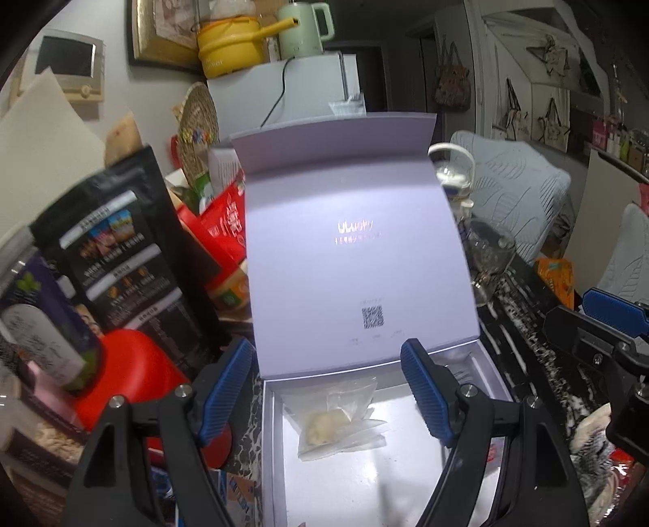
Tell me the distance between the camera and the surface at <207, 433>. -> 0.061m.
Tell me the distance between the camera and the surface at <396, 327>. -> 0.220m.
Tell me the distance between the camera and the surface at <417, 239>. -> 0.237m.
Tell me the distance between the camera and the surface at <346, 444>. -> 0.202m.
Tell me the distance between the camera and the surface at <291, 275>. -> 0.235m.
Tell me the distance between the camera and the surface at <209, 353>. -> 0.260m.
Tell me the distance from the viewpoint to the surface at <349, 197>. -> 0.251m.
